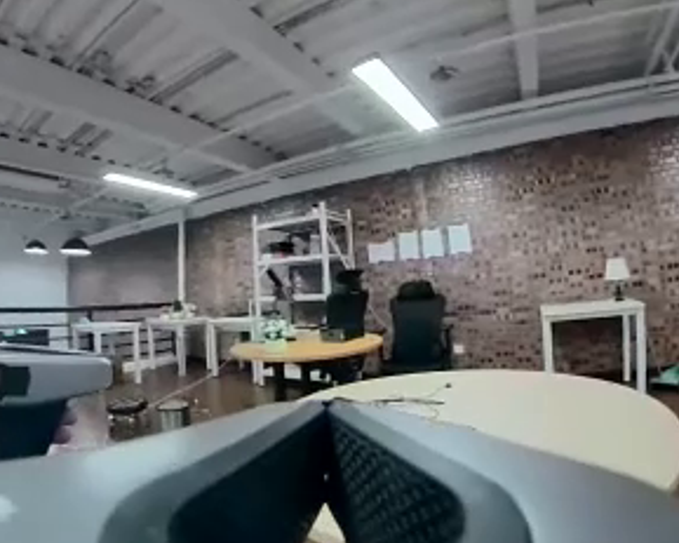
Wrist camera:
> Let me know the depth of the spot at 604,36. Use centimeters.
It's roughly 215.2 centimeters from the lens.
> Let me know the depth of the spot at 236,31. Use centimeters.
It's roughly 182.5 centimeters from the lens.
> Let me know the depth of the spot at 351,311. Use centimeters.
It's roughly 291.0 centimeters from the lens.
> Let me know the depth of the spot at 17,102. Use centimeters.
It's roughly 242.3 centimeters from the lens.
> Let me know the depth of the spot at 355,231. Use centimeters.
It's roughly 408.6 centimeters from the lens.
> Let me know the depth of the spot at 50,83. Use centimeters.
It's roughly 205.9 centimeters from the lens.
